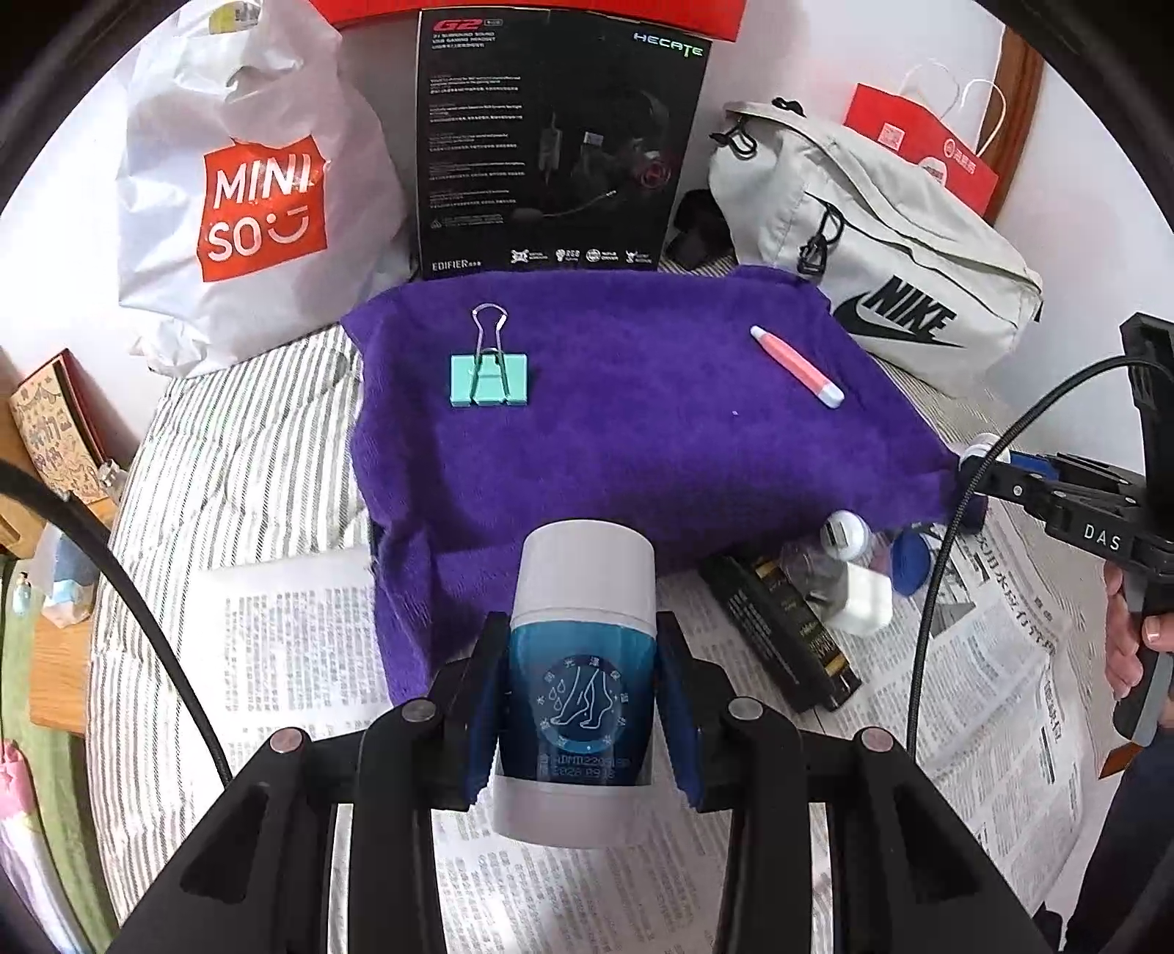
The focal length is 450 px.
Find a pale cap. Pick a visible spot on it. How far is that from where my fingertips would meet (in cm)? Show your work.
Where the fingertips would meet: at (579, 627), depth ≈ 13.1 cm
Pale cap: at (585, 572), depth ≈ 10.2 cm
Forward = object depth − fingertip depth = 10.2 − 13.1 = -2.9 cm
Right of the fingertips ≈ 0.1 cm
Down from the fingertips ≈ -2.1 cm
Distance = √(forward² + right² + down²) = √((-2.9)² + 0.1² + (-2.1)²) = 3.6 cm
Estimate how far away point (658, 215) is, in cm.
32.0
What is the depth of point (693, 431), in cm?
24.5
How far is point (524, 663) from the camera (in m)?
0.093
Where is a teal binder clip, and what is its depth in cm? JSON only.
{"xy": [489, 371], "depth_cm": 23.2}
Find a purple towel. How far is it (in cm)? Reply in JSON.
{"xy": [639, 412], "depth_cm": 24.9}
